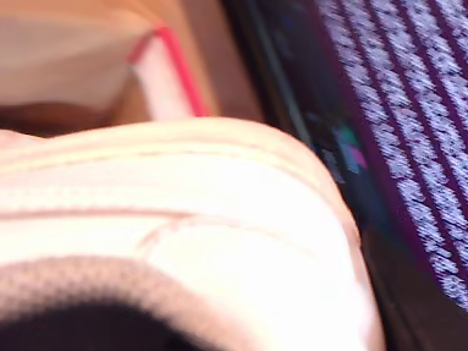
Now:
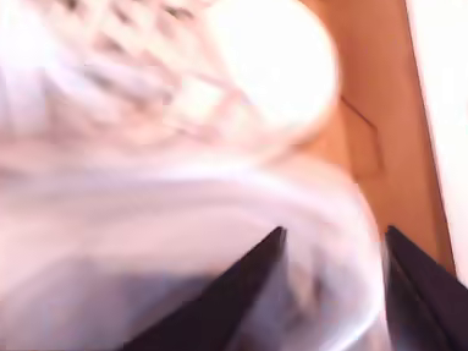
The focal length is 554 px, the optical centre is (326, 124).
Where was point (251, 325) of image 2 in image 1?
on the gripper
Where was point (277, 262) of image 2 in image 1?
on the gripper
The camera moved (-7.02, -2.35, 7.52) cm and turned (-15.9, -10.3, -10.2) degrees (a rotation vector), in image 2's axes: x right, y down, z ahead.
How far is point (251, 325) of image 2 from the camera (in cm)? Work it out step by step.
Match in image 1: it moves with the camera, so can't triangulate
Depth ~ 9.4 cm
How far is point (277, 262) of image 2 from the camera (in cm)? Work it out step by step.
Match in image 1: it moves with the camera, so can't triangulate
Depth ~ 11.2 cm
